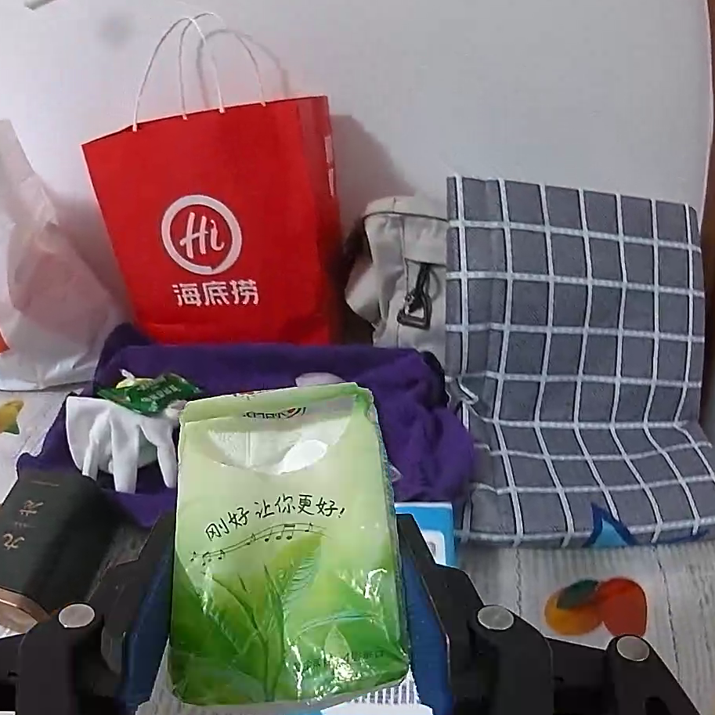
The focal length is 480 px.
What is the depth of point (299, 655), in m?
0.088
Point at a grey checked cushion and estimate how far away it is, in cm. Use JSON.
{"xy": [574, 294], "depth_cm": 35.0}
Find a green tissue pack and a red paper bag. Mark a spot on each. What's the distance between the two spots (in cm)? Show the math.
Green tissue pack: at (287, 615), depth ≈ 9.2 cm
Red paper bag: at (218, 206), depth ≈ 42.7 cm
Difference in the image plane ≈ 23.7 cm
Depth difference = 42.7 - 9.2 = 33.5 cm
Total distance = √(difference in the image plane² + depth difference²) = √(23.7² + 33.5²) = 41.0 cm
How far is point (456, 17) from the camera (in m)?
0.361
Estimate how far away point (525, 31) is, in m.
0.350
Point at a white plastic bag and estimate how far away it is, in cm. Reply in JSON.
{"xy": [34, 315], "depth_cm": 46.7}
